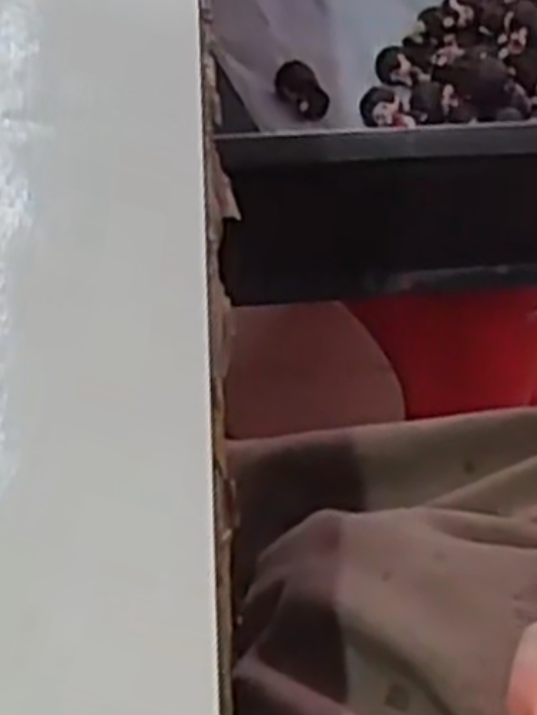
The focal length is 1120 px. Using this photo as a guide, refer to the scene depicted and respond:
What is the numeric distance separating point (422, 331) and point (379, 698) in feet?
1.40

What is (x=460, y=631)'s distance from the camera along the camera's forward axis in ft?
0.90

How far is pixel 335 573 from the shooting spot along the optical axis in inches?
12.28

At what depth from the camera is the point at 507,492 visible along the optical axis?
14.74 inches

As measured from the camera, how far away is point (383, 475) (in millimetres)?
403

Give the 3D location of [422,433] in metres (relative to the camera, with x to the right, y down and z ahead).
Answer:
(0.056, 0.027, 0.407)

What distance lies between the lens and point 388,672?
284 millimetres

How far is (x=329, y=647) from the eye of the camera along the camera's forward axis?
11.82 inches

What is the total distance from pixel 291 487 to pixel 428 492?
5.0 centimetres

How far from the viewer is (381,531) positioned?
1.056ft

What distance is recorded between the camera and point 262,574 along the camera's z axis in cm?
36.1

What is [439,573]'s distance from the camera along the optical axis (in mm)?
294

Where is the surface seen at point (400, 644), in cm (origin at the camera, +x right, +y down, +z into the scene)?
(3.2, 6.9, 27.9)

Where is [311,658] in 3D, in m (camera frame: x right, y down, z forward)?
(0.011, 0.079, 0.304)

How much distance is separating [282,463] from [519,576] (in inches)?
4.84
